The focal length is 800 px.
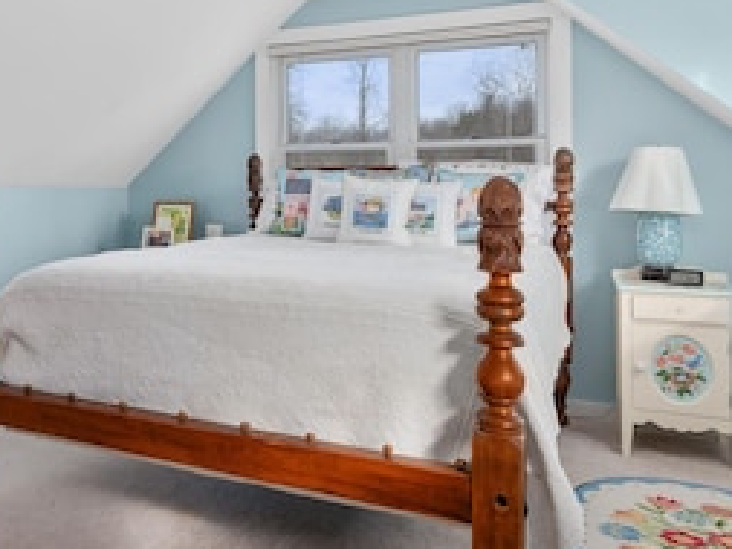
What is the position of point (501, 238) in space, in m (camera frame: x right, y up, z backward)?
(0.29, 0.09, -1.92)

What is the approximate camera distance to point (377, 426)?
2.14 m

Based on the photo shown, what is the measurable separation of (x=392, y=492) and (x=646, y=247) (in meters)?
2.35

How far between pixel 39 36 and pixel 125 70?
749mm

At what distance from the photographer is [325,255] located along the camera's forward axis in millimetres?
3199

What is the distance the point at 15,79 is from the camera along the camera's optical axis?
3285mm

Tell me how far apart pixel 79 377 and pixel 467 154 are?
2755mm

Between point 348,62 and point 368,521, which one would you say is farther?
point 348,62

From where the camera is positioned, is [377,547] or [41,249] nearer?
[377,547]

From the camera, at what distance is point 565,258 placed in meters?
4.20

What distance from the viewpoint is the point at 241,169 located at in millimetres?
4826

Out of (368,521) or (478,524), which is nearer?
(478,524)

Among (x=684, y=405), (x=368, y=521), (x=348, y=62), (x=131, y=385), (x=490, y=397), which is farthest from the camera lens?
(x=348, y=62)

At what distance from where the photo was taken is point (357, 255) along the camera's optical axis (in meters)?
3.24

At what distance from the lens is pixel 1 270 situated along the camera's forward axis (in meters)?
3.97

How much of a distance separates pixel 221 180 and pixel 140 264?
2.32 m

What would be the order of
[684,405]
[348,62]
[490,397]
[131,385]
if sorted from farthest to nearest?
1. [348,62]
2. [684,405]
3. [131,385]
4. [490,397]

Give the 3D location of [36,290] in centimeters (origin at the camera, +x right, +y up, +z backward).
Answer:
(-107, -5, -246)

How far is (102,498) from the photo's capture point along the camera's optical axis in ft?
9.42

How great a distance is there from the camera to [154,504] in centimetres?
287

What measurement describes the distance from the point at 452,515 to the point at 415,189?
6.64ft

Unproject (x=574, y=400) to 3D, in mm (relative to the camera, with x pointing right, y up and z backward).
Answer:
(985, -608, -4410)

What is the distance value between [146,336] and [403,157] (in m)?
2.58
